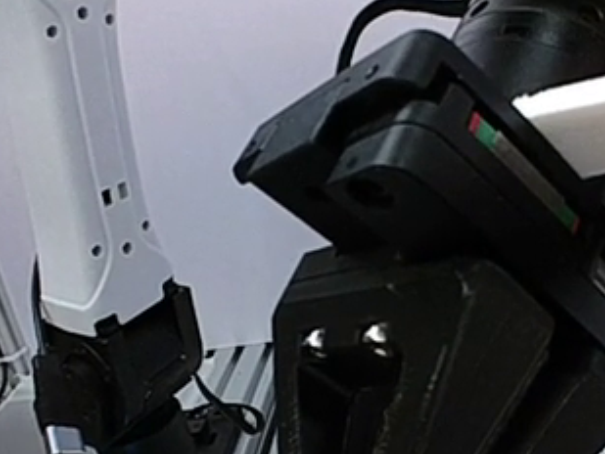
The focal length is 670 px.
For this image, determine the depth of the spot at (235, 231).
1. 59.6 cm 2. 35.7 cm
1

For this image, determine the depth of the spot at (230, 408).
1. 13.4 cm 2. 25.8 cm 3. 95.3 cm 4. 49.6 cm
4

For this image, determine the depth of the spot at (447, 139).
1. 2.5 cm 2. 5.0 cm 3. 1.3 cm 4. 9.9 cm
4

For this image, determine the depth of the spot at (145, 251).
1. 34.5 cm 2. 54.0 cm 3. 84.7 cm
1

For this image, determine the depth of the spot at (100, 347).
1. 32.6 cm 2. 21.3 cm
1

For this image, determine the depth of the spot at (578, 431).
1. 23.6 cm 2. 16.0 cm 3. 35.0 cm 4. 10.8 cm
4

